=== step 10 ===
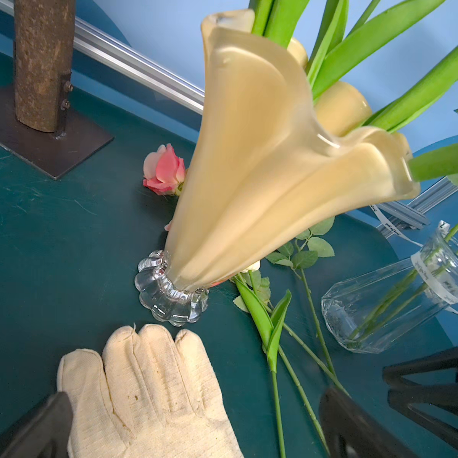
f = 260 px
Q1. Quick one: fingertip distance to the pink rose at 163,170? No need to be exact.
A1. 289 millimeters

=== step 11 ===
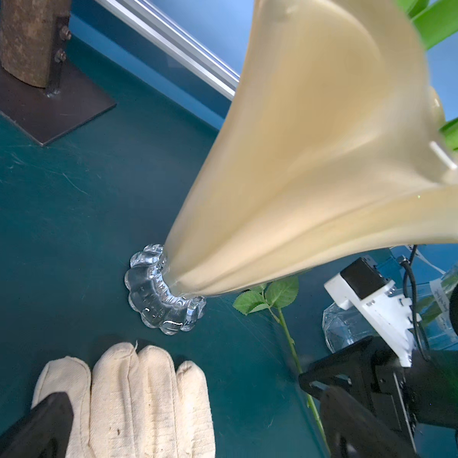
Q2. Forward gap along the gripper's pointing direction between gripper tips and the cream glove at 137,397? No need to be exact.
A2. 59 millimeters

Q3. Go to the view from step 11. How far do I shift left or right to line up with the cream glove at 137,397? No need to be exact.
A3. left: 44 millimeters

